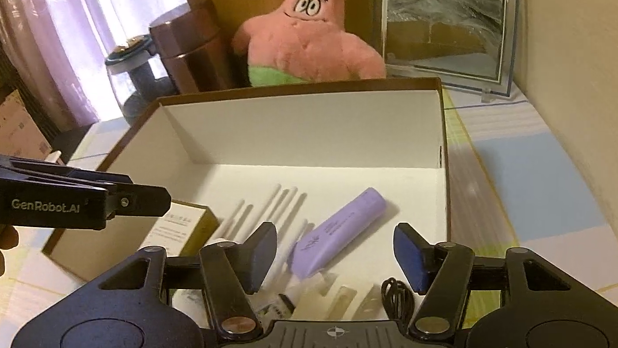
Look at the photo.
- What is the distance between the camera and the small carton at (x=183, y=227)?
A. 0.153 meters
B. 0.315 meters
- B
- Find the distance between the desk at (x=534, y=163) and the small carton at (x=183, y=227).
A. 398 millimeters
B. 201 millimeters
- A
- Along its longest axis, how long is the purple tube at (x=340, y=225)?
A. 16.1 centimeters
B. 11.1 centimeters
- B
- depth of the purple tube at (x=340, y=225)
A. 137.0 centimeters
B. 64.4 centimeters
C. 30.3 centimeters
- C
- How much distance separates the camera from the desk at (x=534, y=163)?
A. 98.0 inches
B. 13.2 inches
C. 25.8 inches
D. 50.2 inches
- B
